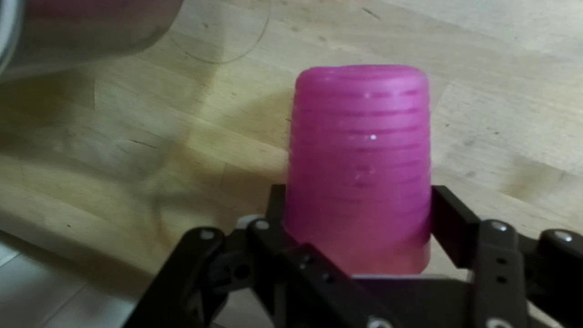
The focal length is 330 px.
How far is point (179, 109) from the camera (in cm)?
21.1
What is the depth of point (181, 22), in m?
0.19
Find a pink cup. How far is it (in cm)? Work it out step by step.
Pixel: (359, 199)
Endpoints: (288, 169), (430, 169)
Size in pixels = 430 - 288 = 142 px
Physical size: about 6.0 cm
Distance = focal length * physical size / size in pixels = 330 * 6.0 / 142 = 13.9 cm
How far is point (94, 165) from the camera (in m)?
0.25
